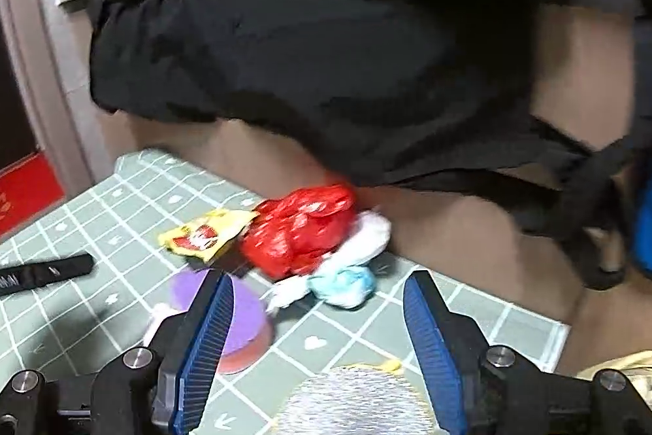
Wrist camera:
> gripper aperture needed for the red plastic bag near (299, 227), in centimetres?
7.2 centimetres
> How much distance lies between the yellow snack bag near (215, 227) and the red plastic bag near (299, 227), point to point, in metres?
0.082 metres
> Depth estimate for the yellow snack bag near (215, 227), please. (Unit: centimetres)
36.4 centimetres
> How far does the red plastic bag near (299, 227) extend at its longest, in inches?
4.1 inches
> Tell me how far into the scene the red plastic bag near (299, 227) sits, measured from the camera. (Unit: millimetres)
343 millimetres
